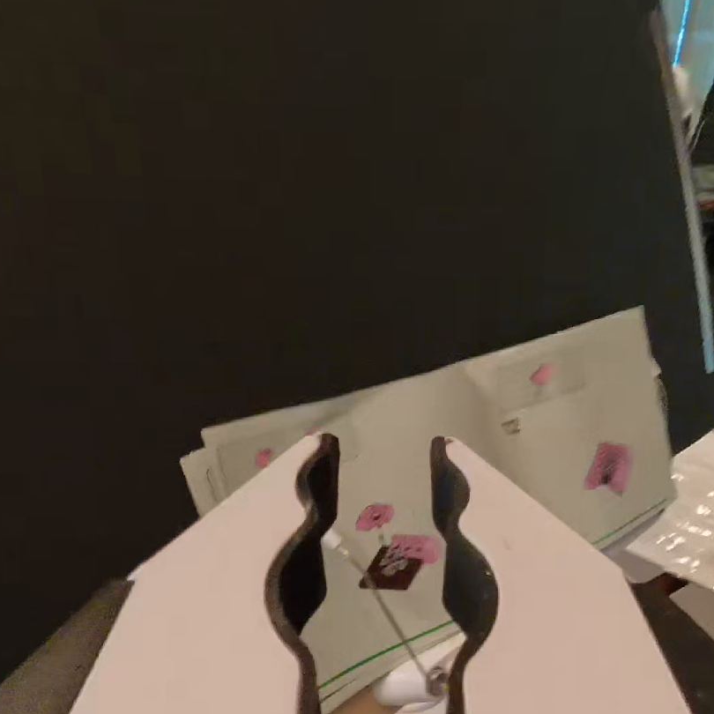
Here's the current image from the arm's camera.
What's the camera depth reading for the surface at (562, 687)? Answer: About 7.2 cm from the camera.
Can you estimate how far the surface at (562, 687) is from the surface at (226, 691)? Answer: Somewhere around 3.7 cm.
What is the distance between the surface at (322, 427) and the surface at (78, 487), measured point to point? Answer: That's roughly 8.5 cm.
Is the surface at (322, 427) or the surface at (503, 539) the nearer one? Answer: The surface at (503, 539) is nearer the lens.
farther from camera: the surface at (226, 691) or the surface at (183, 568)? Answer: My answer is the surface at (183, 568).
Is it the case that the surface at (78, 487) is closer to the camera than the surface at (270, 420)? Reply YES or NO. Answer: YES
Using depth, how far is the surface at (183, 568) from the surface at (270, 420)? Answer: My estimate is 15.0 cm.
